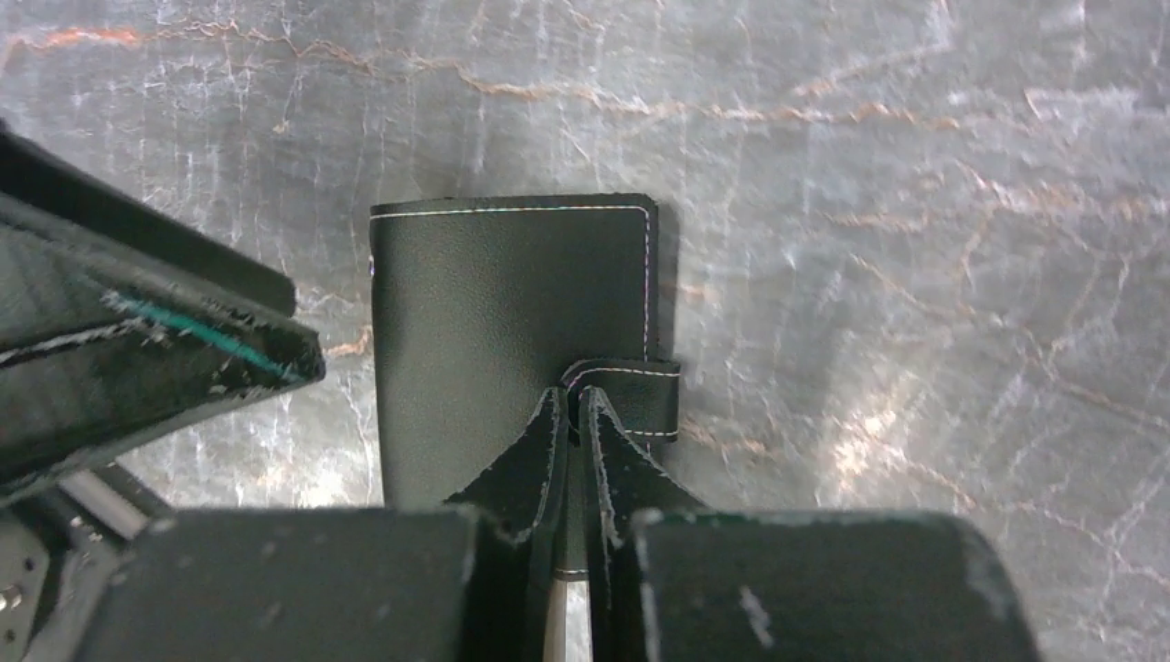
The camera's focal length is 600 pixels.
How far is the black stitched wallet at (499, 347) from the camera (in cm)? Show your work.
True size ~ 7.9 cm
Edges: (375, 358), (656, 334)
Size in the image = sqrt((656 - 375)**2 + (358 - 334)**2) = 282 px
Distance = focal length * true size / size in the image = 600 * 7.9 / 282 = 16.8 cm
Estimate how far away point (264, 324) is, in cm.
12.9
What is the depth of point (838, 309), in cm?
15.3
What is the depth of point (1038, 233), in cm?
13.7
